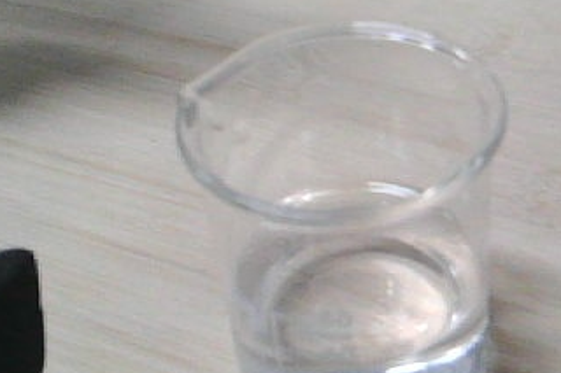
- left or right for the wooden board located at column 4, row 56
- Left.
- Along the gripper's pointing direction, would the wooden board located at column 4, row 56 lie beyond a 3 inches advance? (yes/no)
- Yes.
